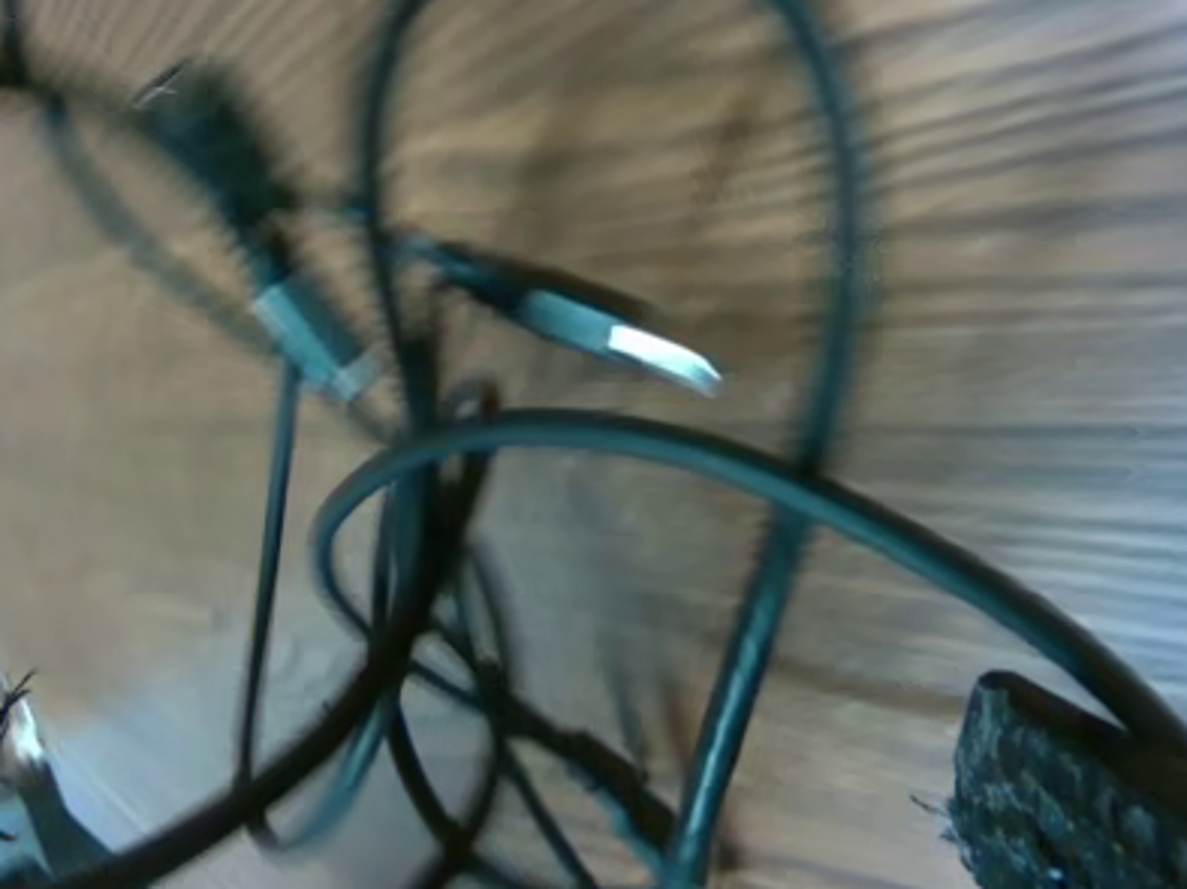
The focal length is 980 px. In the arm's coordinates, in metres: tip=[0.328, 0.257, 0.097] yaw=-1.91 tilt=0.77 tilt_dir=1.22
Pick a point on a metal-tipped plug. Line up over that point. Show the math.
Metal-tipped plug: pixel (561, 305)
Going straight down, the gripper lands at: (933, 381)
Offset right in the image ≈ -0.082 m
Offset up in the image ≈ -0.008 m, after correcting for the viewing angle (in raw pixels, the point is above the landing spot)
Image right, in the arm's axes = (cos(yaw), sin(yaw)) = (cos(-1.91), sin(-1.91)) = (-0.333, -0.943)
Image up, in the arm's axes = (-sin(yaw), cos(yaw)) = (0.943, -0.333)
Move = offset right × image right + offset up × image up = -0.082 × (-0.333, -0.943) + (-0.008) × (0.943, -0.333) = (0.020, 0.080) m
Target = tip + move = (0.328, 0.257) + (0.020, 0.080) = (0.348, 0.337) m
Distance to move = √(0.020² + 0.080²) = 0.082 m
Lined up to begin with (within 0.02 m)? 0.082 ≥ 0.02, so no
